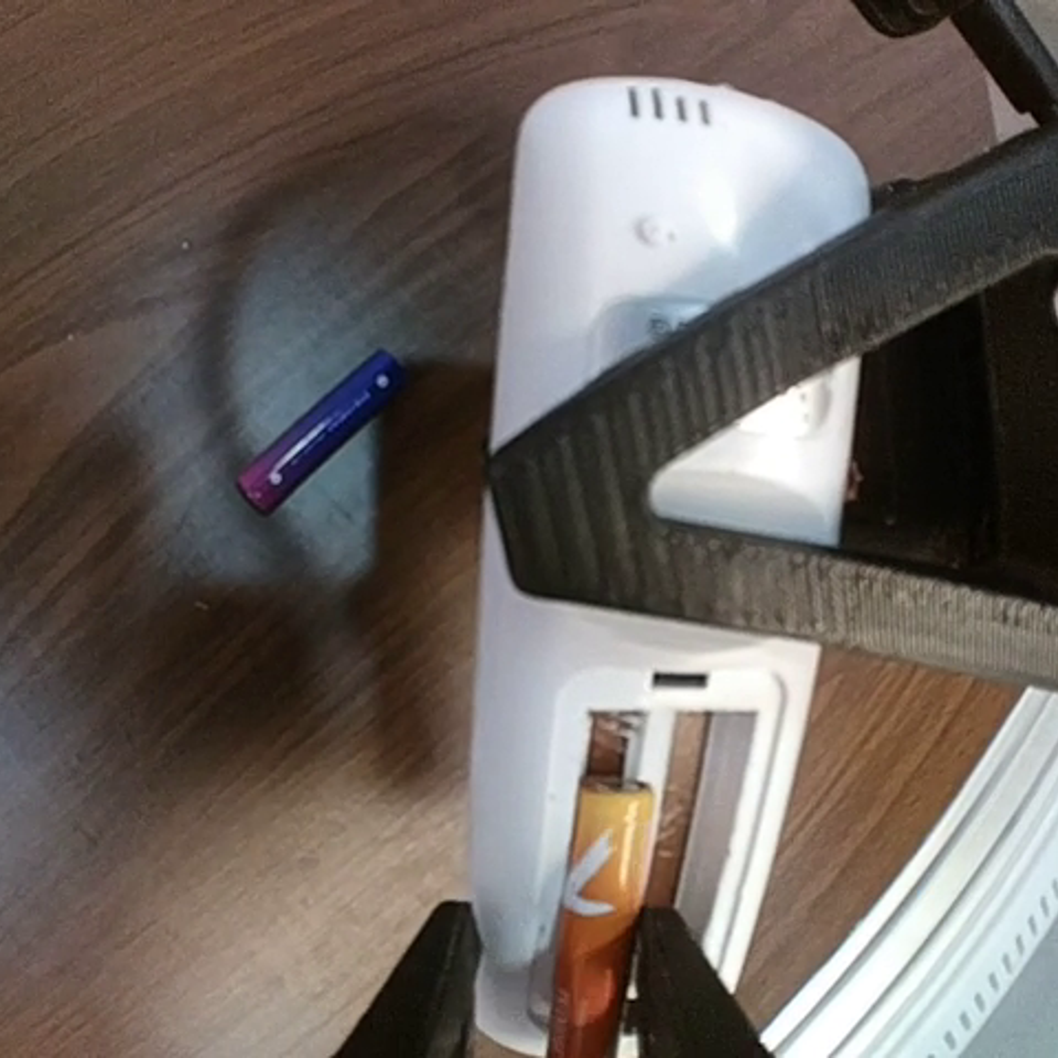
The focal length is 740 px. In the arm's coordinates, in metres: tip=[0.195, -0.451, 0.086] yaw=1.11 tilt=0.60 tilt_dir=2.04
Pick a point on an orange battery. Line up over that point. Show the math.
Orange battery: at (609, 860)
Going straight down, the gripper lands at: (556, 936)
Offset right in the image ≈ 0.003 m
Offset up in the image ≈ 0.015 m
Image right, in the arm's axes = (cos(yaw), sin(yaw)) = (cos(1.11), sin(1.11)) = (0.445, 0.896)
Image up, in the arm's axes = (-sin(yaw), cos(yaw)) = (-0.896, 0.445)
Move = offset right × image right + offset up × image up = 0.003 × (0.445, 0.896) + 0.015 × (-0.896, 0.445) = (-0.012, 0.009) m
Target = tip + move = (0.195, -0.451) + (-0.012, 0.009) = (0.183, -0.442) m
Distance to move = √((-0.012)² + 0.009²) = 0.015 m
Lined up already (within 0.02 m)? 0.015 < 0.02, so yes
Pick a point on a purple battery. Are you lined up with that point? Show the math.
Purple battery: at (355, 402)
Going straight down, the gripper lands at: (556, 936)
Offset right in the image ≈ -0.019 m
Offset up in the image ≈ 0.087 m
Image right, in the arm's axes = (cos(yaw), sin(yaw)) = (cos(1.11), sin(1.11)) = (0.445, 0.896)
Image up, in the arm's axes = (-sin(yaw), cos(yaw)) = (-0.896, 0.445)
Move = offset right × image right + offset up × image up = -0.019 × (0.445, 0.896) + 0.087 × (-0.896, 0.445) = (-0.086, 0.022) m
Target = tip + move = (0.195, -0.451) + (-0.086, 0.022) = (0.109, -0.429) m
Distance to move = √((-0.086)² + 0.022²) = 0.089 m
Lined up (within 0.02 m)? 0.089 ≥ 0.02, so no
